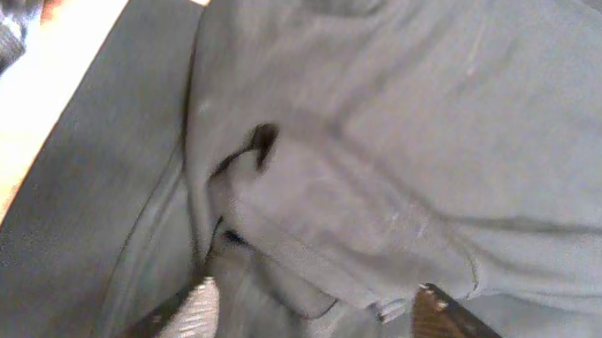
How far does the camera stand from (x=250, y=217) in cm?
20.7

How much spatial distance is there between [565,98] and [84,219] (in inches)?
13.21

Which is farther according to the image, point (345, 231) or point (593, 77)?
point (593, 77)

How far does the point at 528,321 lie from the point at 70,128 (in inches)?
12.69

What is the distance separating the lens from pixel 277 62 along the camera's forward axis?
0.21 m

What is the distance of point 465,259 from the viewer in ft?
0.83

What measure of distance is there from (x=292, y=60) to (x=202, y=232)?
108mm

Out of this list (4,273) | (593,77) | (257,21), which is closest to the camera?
(4,273)

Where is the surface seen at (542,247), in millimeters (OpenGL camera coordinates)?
(184, -60, -274)

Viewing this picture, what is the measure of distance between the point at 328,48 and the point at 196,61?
0.251ft

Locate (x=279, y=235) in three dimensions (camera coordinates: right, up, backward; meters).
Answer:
(-0.012, -0.037, -0.212)

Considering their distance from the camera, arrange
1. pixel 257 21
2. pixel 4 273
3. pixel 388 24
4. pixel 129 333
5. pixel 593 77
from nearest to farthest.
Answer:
pixel 129 333 → pixel 4 273 → pixel 257 21 → pixel 388 24 → pixel 593 77

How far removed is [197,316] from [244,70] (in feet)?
0.49

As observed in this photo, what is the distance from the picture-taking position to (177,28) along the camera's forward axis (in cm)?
19.5

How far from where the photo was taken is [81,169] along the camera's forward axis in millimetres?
181

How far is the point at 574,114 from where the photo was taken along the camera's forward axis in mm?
284

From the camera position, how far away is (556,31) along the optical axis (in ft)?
0.91

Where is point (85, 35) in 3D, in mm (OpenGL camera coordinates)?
(-102, 64, -180)

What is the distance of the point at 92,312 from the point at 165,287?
33mm

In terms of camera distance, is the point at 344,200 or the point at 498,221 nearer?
the point at 344,200

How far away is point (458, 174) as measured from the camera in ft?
0.82

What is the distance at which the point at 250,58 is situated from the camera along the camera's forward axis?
8.12 inches

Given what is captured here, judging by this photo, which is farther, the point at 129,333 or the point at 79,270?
the point at 79,270
